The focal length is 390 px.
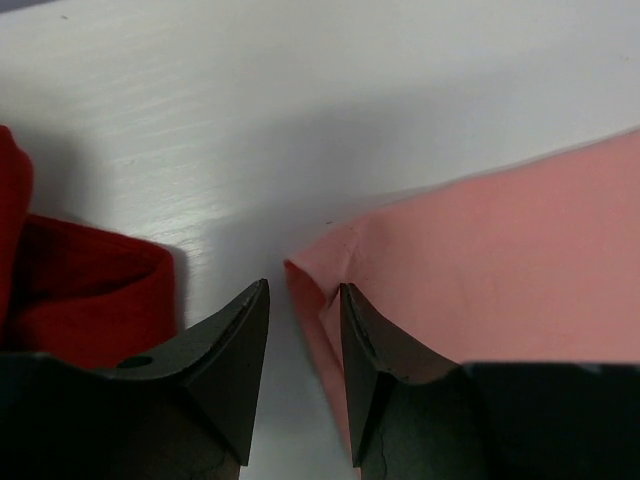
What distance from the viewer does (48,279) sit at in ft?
0.447

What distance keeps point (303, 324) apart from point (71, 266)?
9.0cm

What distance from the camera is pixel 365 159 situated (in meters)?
0.160

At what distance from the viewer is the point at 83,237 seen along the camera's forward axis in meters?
0.143

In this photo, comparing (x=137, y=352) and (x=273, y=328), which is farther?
(x=273, y=328)

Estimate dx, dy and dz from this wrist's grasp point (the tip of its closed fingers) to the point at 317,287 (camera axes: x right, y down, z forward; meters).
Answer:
(0.005, 0.001, 0.011)

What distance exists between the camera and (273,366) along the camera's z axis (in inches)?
6.37

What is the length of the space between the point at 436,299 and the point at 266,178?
88 mm

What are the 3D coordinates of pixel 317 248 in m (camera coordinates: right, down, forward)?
(0.000, 0.002, 0.159)

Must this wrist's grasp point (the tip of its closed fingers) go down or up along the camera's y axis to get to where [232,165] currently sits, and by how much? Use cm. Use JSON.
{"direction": "up", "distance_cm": 4.8}

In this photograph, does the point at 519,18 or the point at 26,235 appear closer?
the point at 26,235

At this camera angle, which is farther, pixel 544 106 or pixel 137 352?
pixel 544 106

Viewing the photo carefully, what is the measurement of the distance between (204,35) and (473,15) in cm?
11.0

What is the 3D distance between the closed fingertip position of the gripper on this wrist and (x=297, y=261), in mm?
13

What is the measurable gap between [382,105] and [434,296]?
3.27 inches

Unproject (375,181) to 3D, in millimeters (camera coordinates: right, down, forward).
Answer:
(23, -25, 161)

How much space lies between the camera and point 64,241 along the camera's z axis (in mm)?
141

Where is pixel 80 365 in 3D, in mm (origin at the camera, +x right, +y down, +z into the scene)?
(-81, 42, 131)

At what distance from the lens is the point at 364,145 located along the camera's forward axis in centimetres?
15.9

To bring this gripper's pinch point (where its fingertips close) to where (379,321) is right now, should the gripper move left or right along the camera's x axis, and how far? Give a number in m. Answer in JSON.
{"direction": "right", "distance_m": 0.022}

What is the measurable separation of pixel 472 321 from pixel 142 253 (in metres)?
0.139

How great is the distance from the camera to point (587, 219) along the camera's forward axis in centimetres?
17.4

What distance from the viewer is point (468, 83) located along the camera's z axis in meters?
0.163

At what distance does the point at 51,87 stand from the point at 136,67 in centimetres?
3.1

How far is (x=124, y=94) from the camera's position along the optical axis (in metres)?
0.146
